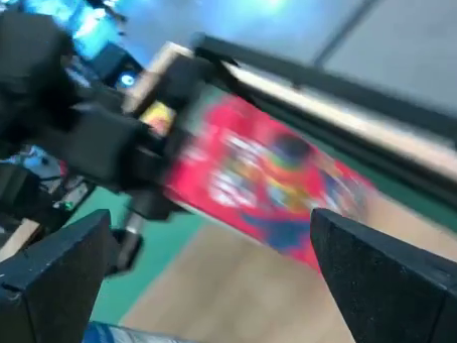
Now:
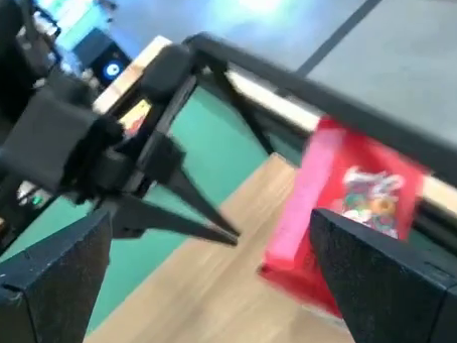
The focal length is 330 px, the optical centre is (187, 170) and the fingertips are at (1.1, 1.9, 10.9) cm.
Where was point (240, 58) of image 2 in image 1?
[248, 56]
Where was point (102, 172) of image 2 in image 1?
[139, 166]
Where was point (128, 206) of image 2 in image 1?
[159, 194]
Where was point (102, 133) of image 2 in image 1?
[136, 134]
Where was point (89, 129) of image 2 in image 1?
[131, 132]
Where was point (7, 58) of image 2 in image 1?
[57, 77]
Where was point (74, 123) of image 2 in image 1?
[120, 128]
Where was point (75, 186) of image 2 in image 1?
[117, 180]
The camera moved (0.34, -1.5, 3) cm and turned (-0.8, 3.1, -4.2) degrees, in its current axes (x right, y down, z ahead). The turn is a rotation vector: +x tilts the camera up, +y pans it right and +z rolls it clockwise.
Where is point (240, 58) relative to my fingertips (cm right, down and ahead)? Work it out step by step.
Match in image 1: (248, 56)
Lens distortion: small
Corrected for the turn = (248, 56) rotated by (0.8, -3.1, 4.2) degrees = (238, 56)
Disparity in x = 238 − 240 = -2 px, too small to triangulate
Depth ≈ 18.3 cm
Right of the camera = (x − centre x) × depth / focal length = (240 − 187) × 18.3 / 330 = 2.9 cm
Down from the camera = (y − centre y) × depth / focal length = (58 − 170) × 18.3 / 330 = -6.2 cm
From the fingertips = (right, down, depth) − fingertips = (2.9, -6.2, 18.3) − (1.1, 1.9, 10.9) = (1.8, -8.1, 7.4) cm
Would the fingertips close on that exact spot? no
